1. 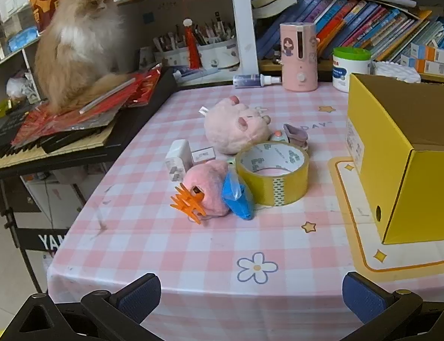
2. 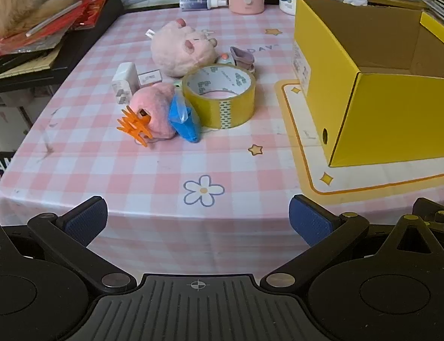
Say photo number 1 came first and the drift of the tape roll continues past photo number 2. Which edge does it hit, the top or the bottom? the top
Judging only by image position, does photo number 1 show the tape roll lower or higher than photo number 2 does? lower
